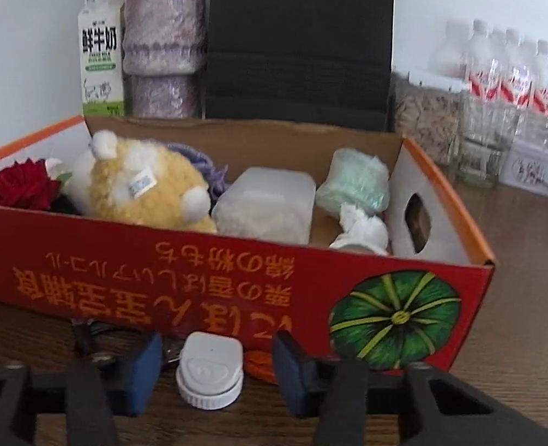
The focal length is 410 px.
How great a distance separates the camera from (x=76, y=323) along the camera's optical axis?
0.638ft

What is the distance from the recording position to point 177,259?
17.1 cm

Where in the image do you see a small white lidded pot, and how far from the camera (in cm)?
(210, 373), 15.7 cm

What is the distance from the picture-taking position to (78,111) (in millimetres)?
721

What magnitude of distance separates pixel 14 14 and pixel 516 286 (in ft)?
3.124

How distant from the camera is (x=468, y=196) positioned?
453 mm

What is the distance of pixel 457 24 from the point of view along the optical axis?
0.559m

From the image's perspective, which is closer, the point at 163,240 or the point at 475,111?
the point at 163,240

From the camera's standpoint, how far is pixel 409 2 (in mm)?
559

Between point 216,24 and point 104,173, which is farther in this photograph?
point 216,24

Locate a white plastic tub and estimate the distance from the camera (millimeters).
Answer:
(266, 204), 272 millimeters

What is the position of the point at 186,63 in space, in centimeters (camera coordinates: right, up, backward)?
(-12.3, 23.6, -55.5)

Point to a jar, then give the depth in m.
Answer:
(429, 117), 0.529 m

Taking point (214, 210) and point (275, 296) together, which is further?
point (214, 210)

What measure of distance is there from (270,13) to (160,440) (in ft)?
1.723

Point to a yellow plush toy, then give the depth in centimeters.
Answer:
[140, 182], 16.8 centimeters

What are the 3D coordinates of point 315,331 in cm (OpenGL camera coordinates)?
(2.0, -4.9, -18.0)

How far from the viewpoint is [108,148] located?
0.174 metres

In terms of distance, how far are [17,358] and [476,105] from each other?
0.575 meters

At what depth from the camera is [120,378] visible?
3.34 inches

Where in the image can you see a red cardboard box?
(162, 280)

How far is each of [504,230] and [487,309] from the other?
0.162 meters
